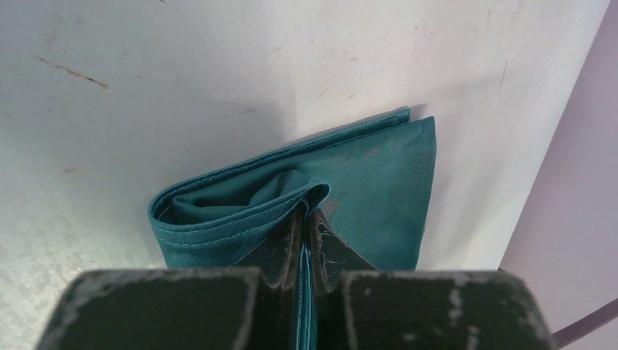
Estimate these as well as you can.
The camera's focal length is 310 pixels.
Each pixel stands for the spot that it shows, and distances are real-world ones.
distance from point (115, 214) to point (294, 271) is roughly 0.064 m
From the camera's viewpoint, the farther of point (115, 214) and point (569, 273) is point (569, 273).
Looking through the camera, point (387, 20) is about 0.144 m away.
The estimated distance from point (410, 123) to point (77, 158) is 0.160 m.
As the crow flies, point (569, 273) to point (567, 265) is 0.015 m.
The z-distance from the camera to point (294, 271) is 0.078 m.
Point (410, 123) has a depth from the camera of 0.184 m.
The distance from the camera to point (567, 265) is 0.531 m.
